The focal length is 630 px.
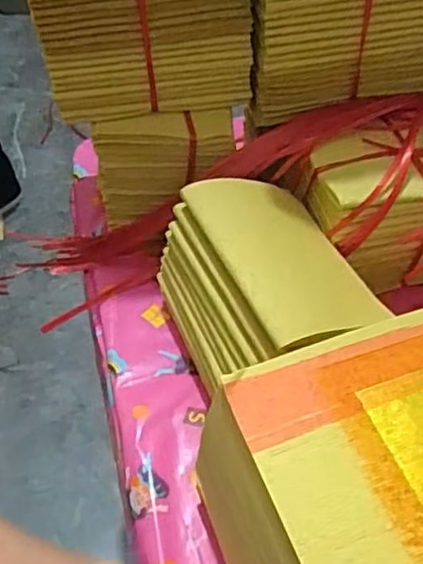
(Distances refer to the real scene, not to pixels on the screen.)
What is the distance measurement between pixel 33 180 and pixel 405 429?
1608 millimetres

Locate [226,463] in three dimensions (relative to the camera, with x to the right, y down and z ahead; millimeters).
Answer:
(9, 104, 367)

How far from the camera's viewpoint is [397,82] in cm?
53.8

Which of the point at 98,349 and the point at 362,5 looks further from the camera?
the point at 98,349

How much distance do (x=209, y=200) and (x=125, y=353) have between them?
153 millimetres

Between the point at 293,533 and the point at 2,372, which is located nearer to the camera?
the point at 293,533

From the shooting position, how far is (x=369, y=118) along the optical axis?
529 mm

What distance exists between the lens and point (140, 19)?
469 mm

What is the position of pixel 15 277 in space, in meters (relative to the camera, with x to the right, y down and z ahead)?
(-0.460, -0.011, 1.525)

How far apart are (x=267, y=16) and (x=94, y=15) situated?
128 millimetres

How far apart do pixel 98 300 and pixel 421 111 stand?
0.325m

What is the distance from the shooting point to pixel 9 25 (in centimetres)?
228.1

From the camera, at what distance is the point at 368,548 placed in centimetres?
29.3

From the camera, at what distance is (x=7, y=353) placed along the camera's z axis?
140.9 cm

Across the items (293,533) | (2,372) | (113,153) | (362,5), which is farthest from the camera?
(2,372)

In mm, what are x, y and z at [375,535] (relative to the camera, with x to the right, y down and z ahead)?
(77, 119, 297)

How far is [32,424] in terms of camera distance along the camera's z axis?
1.328m

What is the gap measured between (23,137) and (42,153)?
0.090 m

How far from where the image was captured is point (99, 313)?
1.881ft

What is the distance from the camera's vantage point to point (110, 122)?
1.741 ft

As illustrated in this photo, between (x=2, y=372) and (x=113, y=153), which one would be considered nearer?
(x=113, y=153)

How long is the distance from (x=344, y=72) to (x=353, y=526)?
0.366m

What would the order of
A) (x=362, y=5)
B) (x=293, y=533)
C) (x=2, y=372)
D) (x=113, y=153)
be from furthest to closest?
(x=2, y=372), (x=113, y=153), (x=362, y=5), (x=293, y=533)
